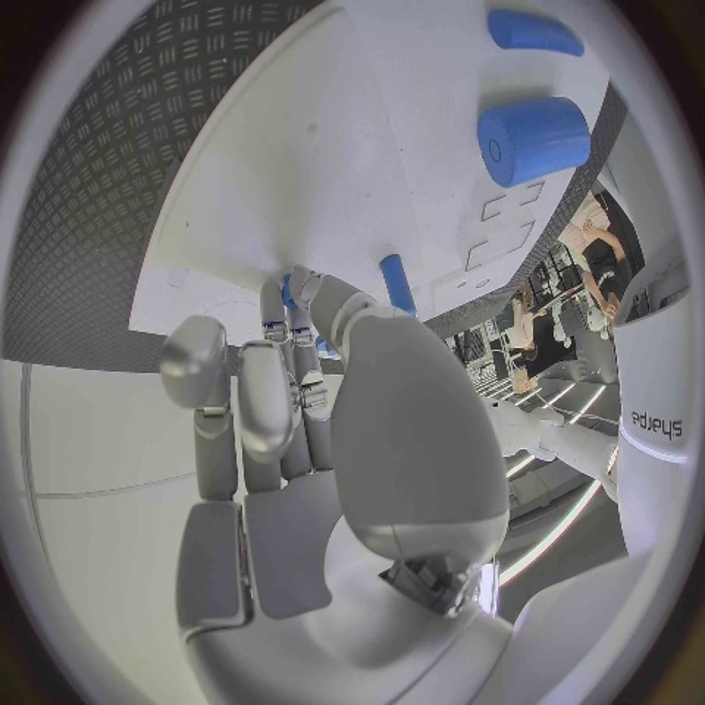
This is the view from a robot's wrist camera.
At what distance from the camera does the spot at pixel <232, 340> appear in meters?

0.214 meters

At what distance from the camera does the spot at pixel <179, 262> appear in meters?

0.087 meters

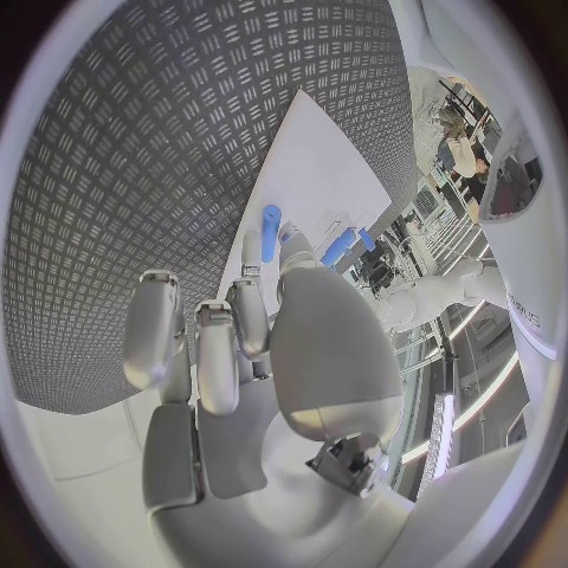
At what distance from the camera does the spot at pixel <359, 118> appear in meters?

0.095 meters

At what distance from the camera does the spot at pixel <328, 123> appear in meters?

0.088 meters

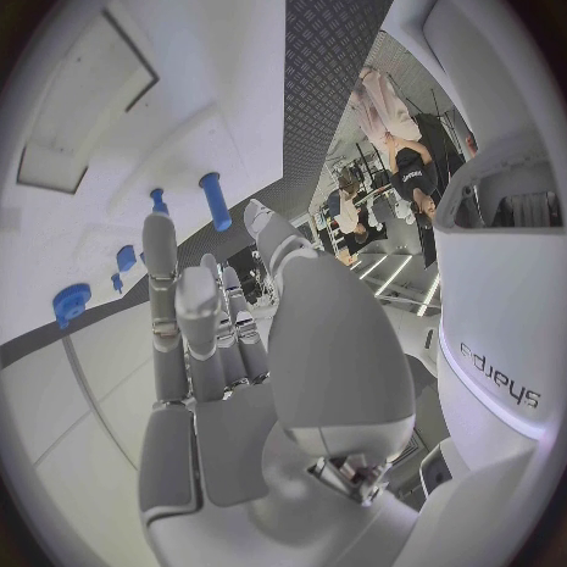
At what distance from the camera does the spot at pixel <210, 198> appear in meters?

0.131 meters

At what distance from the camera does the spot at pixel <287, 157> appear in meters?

0.192 meters

